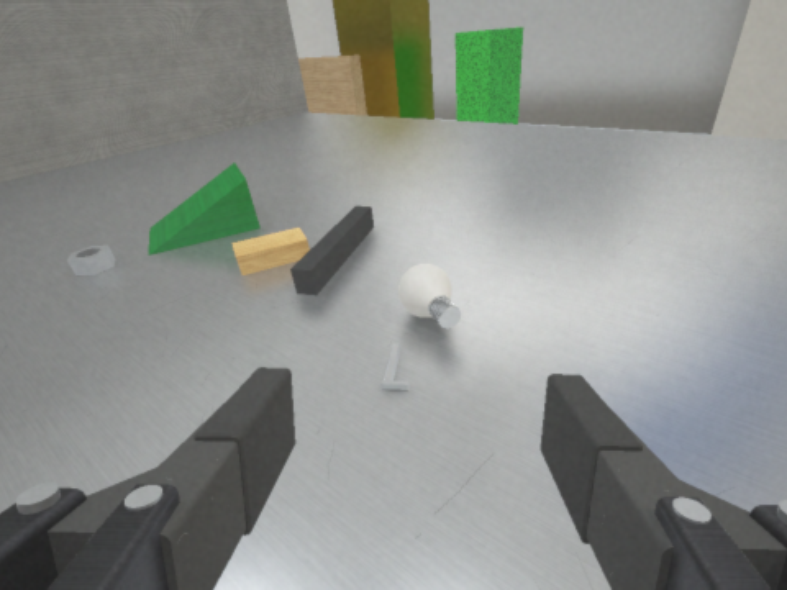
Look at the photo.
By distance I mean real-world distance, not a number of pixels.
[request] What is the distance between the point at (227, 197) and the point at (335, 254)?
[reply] 16.7 centimetres.
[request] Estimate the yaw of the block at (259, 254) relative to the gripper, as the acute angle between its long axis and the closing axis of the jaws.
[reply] 28°.
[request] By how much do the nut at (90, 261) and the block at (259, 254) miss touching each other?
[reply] 12.9 centimetres.
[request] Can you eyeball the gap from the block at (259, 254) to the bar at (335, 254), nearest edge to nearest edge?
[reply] 1.9 centimetres.
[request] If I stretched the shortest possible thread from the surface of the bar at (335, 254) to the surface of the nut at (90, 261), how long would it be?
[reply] 21.7 centimetres.
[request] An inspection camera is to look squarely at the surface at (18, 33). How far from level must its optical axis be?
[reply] 0°.
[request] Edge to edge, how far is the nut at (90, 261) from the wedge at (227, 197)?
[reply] 3.0 centimetres.
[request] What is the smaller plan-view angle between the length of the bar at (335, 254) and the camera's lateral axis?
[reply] 72°.
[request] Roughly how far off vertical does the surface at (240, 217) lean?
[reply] 0°.
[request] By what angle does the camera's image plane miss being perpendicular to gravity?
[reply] 58°.
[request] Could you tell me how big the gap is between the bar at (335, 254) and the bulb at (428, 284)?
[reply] 7.7 centimetres.
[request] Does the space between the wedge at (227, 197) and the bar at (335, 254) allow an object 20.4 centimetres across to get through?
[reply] No.
